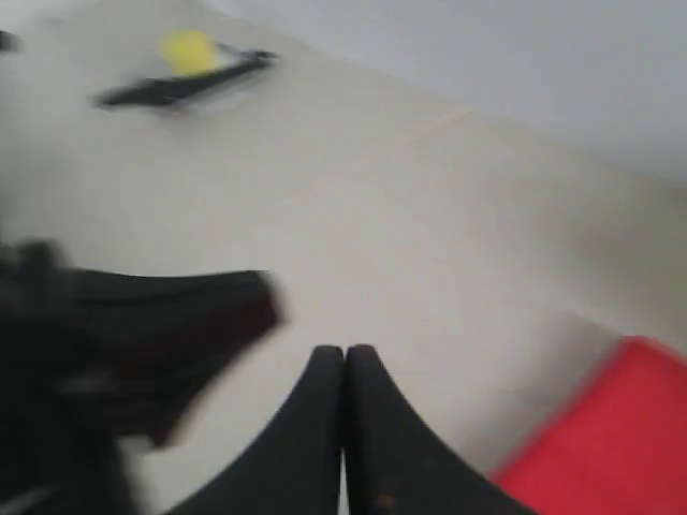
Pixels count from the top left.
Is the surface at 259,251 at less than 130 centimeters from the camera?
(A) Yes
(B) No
A
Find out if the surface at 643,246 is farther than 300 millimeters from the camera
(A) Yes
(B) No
A
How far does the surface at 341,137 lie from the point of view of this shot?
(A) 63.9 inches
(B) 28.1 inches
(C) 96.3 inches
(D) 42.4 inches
B
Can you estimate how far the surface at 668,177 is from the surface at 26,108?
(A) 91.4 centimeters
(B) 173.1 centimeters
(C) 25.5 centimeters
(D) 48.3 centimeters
A
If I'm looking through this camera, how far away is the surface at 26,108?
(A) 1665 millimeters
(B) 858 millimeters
B
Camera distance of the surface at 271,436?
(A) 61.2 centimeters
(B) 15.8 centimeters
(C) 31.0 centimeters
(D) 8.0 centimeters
D
